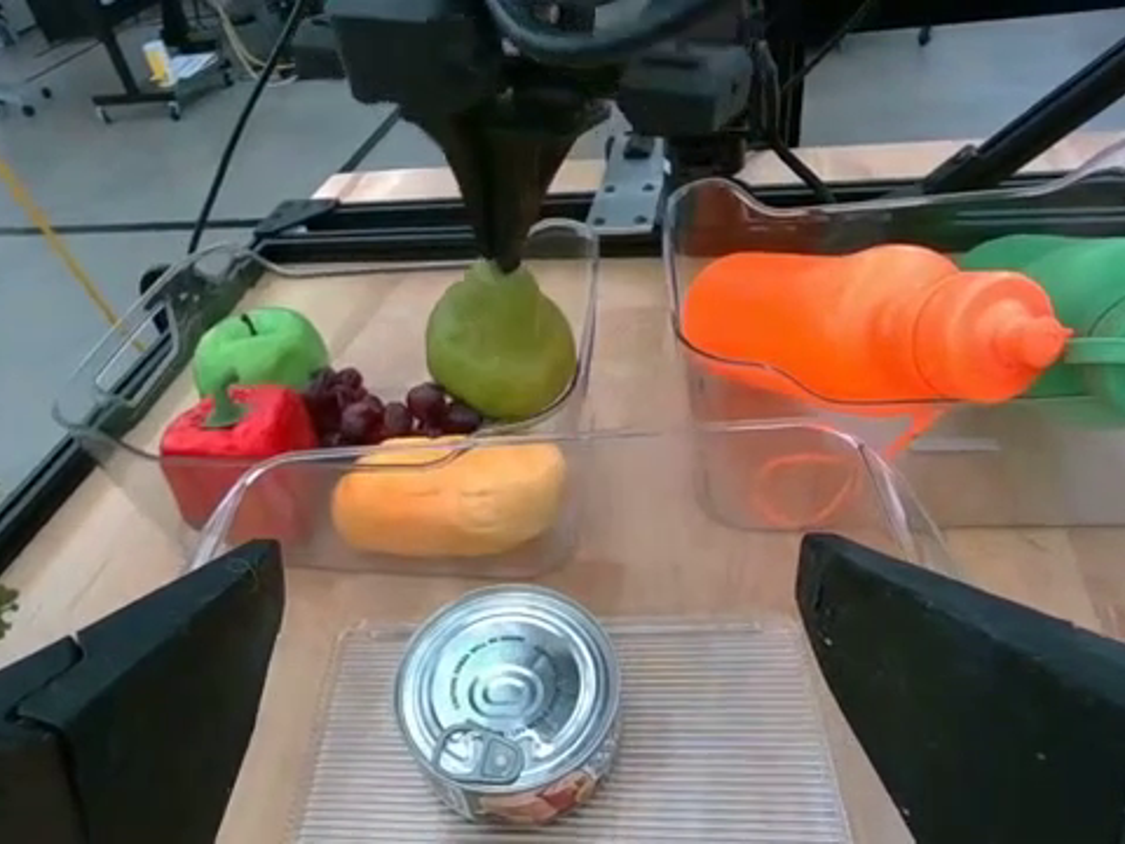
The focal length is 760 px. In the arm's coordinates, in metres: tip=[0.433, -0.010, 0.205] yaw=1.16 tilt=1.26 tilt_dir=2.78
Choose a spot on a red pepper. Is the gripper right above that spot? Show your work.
Red pepper: pixel (247, 423)
Where the gripper would land: below the picture
Gap right in the picture ≈ -0.138 m
Gap up in the picture ≈ 0.218 m
Picture right, in the arm's axes = (cos(yaw), sin(yaw)) = (cos(1.16), sin(1.16)) = (0.399, 0.917)
Picture up, in the arm's axes = (-sin(yaw), cos(yaw)) = (-0.917, 0.399)
Move = gap right × picture right + gap up × picture up = -0.138 × (0.399, 0.917) + 0.218 × (-0.917, 0.399) = (-0.255, -0.040) m
Goal = tip + move = (0.433, -0.010) + (-0.255, -0.040) = (0.178, -0.050) m
Distance to move = √((-0.255)² + (-0.040)²) = 0.258 m
Lined up (within 0.02 m)? 0.258 ≥ 0.02, so no
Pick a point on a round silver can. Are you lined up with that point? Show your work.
Round silver can: pixel (507, 676)
Where the gripper would land: below the picture
Gap right in the picture ≈ -0.021 m
Gap up in the picture ≈ 0.098 m
Picture right, in the arm's axes = (cos(yaw), sin(yaw)) = (cos(1.16), sin(1.16)) = (0.399, 0.917)
Picture up, in the arm's axes = (-sin(yaw), cos(yaw)) = (-0.917, 0.399)
Move = gap right × picture right + gap up × picture up = -0.021 × (0.399, 0.917) + 0.098 × (-0.917, 0.399) = (-0.098, 0.020) m
Goal = tip + move = (0.433, -0.010) + (-0.098, 0.020) = (0.335, 0.010) m
Distance to move = √((-0.098)² + 0.020²) = 0.100 m
Lined up (within 0.02 m)? 0.100 ≥ 0.02, so no
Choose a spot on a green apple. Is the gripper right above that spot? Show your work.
Green apple: pixel (263, 343)
Where the gripper would land: below the picture
Gap right in the picture ≈ -0.142 m
Gap up in the picture ≈ 0.284 m
Picture right, in the arm's axes = (cos(yaw), sin(yaw)) = (cos(1.16), sin(1.16)) = (0.399, 0.917)
Picture up, in the arm's axes = (-sin(yaw), cos(yaw)) = (-0.917, 0.399)
Move = gap right × picture right + gap up × picture up = -0.142 × (0.399, 0.917) + 0.284 × (-0.917, 0.399) = (-0.317, -0.017) m
Goal = tip + move = (0.433, -0.010) + (-0.317, -0.017) = (0.116, -0.027) m
Distance to move = √((-0.317)² + (-0.017)²) = 0.317 m
Lined up (within 0.02 m)? 0.317 ≥ 0.02, so no
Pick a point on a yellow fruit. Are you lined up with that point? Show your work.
Yellow fruit: pixel (467, 505)
Where the gripper would land: below the picture
Gap right in the picture ≈ -0.034 m
Gap up in the picture ≈ 0.178 m
Picture right, in the arm's axes = (cos(yaw), sin(yaw)) = (cos(1.16), sin(1.16)) = (0.399, 0.917)
Picture up, in the arm's axes = (-sin(yaw), cos(yaw)) = (-0.917, 0.399)
Move = gap right × picture right + gap up × picture up = -0.034 × (0.399, 0.917) + 0.178 × (-0.917, 0.399) = (-0.177, 0.040) m
Goal = tip + move = (0.433, -0.010) + (-0.177, 0.040) = (0.256, 0.030) m
Distance to move = √((-0.177)² + 0.040²) = 0.181 m
Lined up (within 0.02 m)? 0.181 ≥ 0.02, so no
